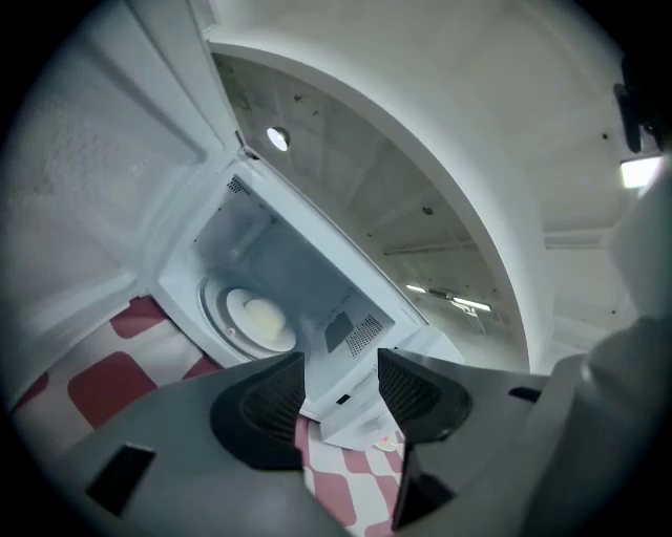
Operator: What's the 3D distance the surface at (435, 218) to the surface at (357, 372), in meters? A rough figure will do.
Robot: Measured in 3D, the distance from the surface at (435, 218) to the surface at (357, 372) is 3.34 meters.
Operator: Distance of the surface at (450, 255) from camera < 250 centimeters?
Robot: No.
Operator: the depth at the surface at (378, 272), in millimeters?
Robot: The distance between the lens and the surface at (378, 272) is 191 millimeters.
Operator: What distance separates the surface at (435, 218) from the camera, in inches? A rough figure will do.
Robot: The surface at (435, 218) lies at roughly 107 inches from the camera.
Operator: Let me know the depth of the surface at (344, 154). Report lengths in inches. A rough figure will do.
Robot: The distance from the camera to the surface at (344, 154) is 117 inches.
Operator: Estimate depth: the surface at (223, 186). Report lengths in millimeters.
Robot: The camera is separated from the surface at (223, 186) by 155 millimeters.
